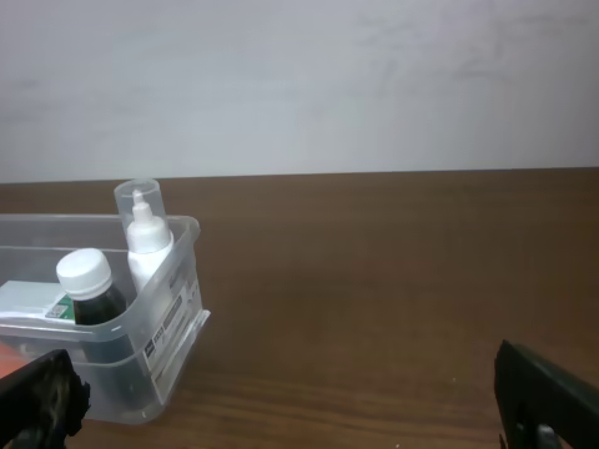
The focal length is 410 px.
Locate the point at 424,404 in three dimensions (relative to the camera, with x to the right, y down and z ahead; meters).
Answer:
(0.083, 0.120, 0.275)

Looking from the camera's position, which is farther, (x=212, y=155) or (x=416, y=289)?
(x=212, y=155)

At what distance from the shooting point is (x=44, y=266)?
373 mm

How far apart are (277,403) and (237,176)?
0.424 m

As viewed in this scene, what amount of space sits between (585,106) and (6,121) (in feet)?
2.843

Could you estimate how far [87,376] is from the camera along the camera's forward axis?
0.243m

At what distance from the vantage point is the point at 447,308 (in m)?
0.353

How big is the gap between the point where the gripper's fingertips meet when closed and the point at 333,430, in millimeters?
197

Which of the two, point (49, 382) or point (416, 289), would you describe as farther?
point (416, 289)

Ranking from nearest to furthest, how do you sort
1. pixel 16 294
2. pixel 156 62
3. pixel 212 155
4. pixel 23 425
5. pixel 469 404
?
pixel 23 425 → pixel 469 404 → pixel 16 294 → pixel 156 62 → pixel 212 155

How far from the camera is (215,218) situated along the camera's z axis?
52.3cm

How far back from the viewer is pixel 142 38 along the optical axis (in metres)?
0.557

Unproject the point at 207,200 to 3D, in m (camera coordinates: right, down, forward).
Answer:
(-0.132, -0.035, 0.574)

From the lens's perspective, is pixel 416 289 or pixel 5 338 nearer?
pixel 5 338

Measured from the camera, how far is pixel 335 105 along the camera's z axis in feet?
1.881

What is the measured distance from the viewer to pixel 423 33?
51.8cm

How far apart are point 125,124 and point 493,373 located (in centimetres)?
59.1

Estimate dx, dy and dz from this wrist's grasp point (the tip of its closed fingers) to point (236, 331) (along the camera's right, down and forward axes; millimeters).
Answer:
(-47, 57, 251)

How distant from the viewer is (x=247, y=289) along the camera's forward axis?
39.2 centimetres

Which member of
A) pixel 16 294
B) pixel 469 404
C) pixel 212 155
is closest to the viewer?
pixel 469 404

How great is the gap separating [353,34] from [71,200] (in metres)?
0.486

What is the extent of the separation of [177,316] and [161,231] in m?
0.063

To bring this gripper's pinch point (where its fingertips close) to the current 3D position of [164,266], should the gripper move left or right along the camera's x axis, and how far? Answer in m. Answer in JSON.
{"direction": "left", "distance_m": 0.085}

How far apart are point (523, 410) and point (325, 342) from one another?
250 millimetres

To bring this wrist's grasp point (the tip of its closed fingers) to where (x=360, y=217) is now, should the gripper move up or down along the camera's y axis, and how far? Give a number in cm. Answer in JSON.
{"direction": "up", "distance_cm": 4.3}

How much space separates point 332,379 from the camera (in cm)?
29.7

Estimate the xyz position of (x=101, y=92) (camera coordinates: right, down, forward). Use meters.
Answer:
(-0.307, -0.204, 0.602)
